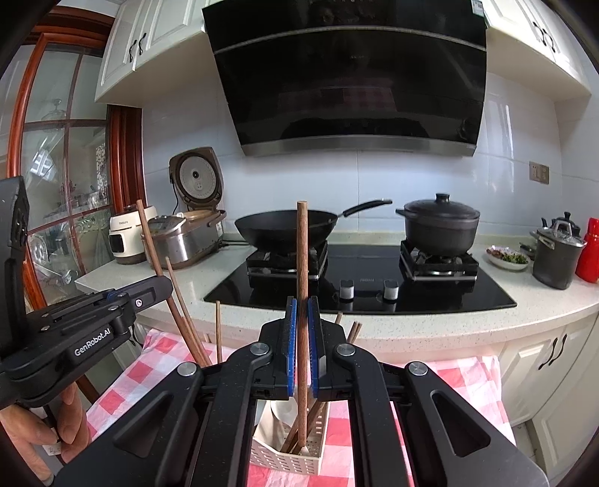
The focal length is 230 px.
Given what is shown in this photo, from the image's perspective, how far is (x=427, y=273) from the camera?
0.548 meters

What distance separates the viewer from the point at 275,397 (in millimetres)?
66

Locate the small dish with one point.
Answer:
(507, 259)

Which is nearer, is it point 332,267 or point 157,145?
point 332,267

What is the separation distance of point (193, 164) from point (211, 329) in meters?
0.711

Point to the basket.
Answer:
[288,457]

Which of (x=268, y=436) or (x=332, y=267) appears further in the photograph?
(x=332, y=267)

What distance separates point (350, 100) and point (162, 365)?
908 mm

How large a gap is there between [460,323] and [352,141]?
2.134ft

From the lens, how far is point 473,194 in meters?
0.764

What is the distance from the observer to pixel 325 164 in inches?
34.21

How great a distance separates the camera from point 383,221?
89.8 cm

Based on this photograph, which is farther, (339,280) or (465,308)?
(339,280)

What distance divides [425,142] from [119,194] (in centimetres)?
150.8

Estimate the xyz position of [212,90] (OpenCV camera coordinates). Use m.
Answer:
(-0.417, -0.739, 0.845)

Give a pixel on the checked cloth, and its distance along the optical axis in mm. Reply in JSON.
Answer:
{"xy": [464, 386], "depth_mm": 305}

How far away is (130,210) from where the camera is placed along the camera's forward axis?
801mm

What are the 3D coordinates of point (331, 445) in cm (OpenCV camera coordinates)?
(4.7, 30.4, 25.8)

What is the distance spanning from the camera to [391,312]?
44.2 cm

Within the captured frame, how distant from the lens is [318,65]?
542 mm
